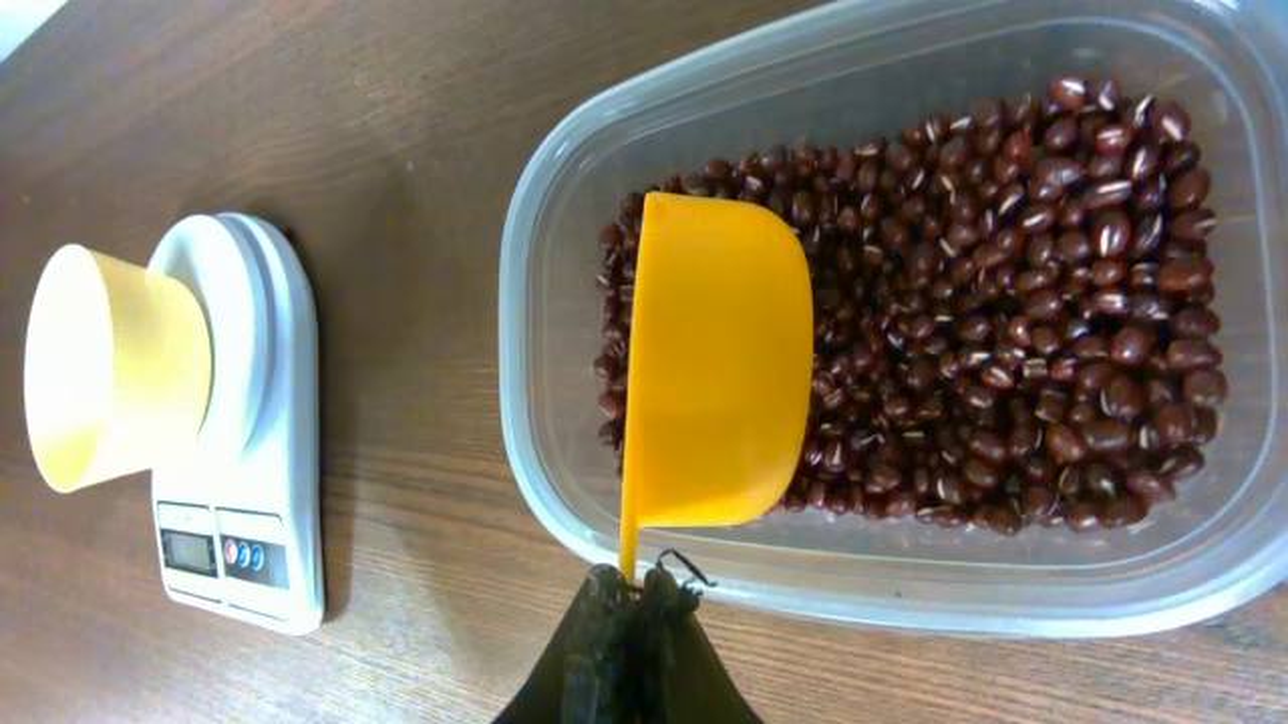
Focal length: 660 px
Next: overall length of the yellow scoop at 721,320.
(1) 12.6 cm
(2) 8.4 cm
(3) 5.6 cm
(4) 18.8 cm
3

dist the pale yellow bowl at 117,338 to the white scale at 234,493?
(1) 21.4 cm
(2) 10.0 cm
2

